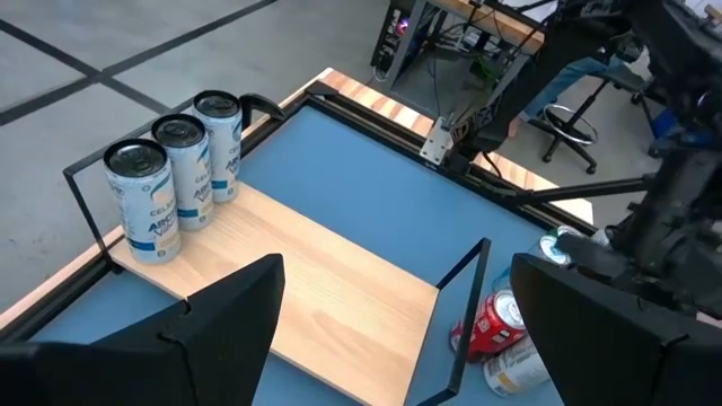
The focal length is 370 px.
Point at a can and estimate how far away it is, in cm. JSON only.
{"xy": [217, 106], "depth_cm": 44.1}
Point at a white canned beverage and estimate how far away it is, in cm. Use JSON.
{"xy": [137, 161], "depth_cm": 35.4}
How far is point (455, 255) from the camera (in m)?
0.685
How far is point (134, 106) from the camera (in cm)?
169.5
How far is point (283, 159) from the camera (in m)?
0.721
